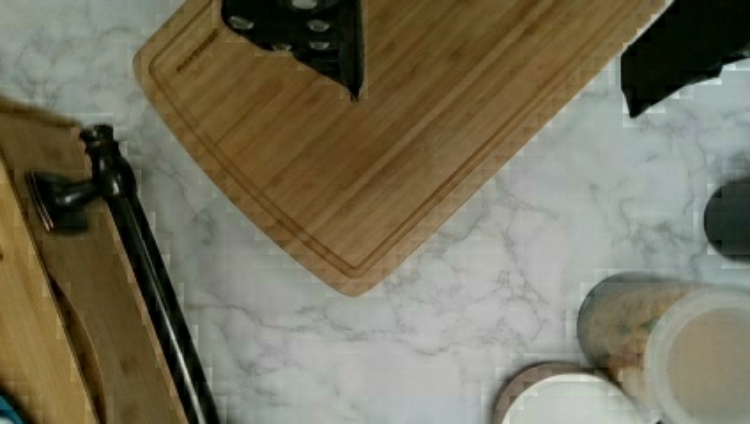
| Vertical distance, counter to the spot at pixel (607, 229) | 0 mm. |
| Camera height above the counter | 483 mm. |
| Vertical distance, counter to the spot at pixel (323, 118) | 18 mm. |
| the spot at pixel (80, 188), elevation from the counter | 94 mm. |
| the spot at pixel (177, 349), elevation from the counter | 95 mm. |
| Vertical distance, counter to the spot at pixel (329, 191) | 18 mm. |
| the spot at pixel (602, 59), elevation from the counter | 18 mm. |
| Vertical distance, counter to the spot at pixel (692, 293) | 134 mm. |
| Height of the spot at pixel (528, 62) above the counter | 19 mm. |
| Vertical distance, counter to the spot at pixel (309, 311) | 0 mm. |
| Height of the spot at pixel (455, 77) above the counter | 19 mm. |
